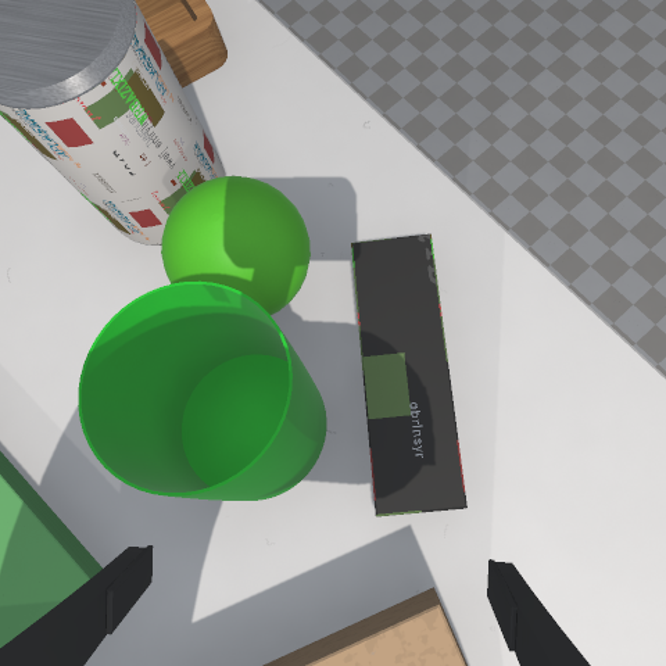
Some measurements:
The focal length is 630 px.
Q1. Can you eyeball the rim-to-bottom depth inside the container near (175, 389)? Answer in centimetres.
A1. ~9.1cm

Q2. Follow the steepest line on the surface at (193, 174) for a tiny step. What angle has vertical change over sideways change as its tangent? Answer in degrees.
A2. ~90°

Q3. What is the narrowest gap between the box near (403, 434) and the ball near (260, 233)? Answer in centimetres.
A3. ~2.1cm

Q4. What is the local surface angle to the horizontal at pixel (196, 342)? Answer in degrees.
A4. ~89°

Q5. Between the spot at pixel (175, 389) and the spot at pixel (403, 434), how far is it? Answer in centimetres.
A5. ~10.4cm

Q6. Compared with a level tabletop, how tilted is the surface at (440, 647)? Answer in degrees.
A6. ~0°

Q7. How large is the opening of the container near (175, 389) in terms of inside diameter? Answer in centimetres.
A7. ~7.0cm

